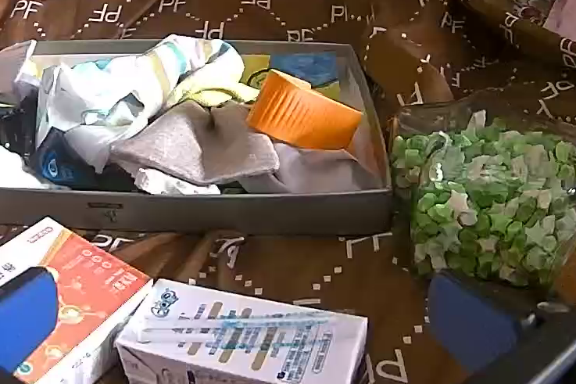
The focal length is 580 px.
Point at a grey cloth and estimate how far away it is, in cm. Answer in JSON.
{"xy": [194, 149], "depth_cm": 40.6}
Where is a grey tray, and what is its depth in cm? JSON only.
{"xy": [151, 213], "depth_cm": 37.3}
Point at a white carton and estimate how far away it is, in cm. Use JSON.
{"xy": [245, 353], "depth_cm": 25.9}
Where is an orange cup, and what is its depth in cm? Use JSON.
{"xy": [303, 122], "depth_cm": 40.8}
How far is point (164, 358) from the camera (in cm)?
26.0
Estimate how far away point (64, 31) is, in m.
0.634
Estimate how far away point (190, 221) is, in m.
0.374
